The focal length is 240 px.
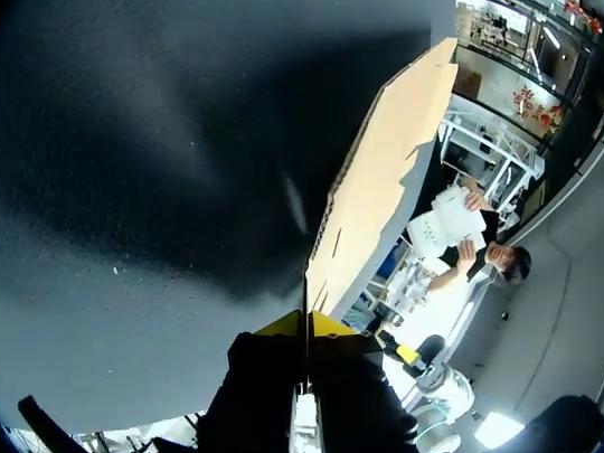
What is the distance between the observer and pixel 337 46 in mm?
96

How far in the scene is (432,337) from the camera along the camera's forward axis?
432 mm

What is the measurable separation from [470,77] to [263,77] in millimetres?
4924

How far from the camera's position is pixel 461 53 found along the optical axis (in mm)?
2576

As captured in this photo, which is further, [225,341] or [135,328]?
[225,341]

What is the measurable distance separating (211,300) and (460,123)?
3.294 metres

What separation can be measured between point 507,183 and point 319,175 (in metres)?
3.417

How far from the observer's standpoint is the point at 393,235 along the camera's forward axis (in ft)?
2.044

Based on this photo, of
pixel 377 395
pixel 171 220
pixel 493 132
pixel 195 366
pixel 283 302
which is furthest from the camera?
pixel 493 132

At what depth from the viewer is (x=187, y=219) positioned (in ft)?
0.295

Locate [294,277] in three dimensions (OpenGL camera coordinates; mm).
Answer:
(-7, -47, -215)

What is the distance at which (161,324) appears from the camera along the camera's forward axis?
104mm

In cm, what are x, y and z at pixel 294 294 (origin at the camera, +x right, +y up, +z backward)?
(-0.8, -7.1, -23.9)

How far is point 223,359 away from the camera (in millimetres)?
185

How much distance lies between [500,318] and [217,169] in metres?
5.449

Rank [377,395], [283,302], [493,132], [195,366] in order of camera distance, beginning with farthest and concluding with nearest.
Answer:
[493,132] → [283,302] → [195,366] → [377,395]

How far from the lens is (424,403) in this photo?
3110 millimetres

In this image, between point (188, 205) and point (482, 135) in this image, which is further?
point (482, 135)

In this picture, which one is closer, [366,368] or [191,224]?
[366,368]

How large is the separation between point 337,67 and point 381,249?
52.3cm

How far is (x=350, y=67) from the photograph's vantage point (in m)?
0.115

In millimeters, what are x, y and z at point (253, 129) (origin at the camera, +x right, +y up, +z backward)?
(-21, 41, -92)
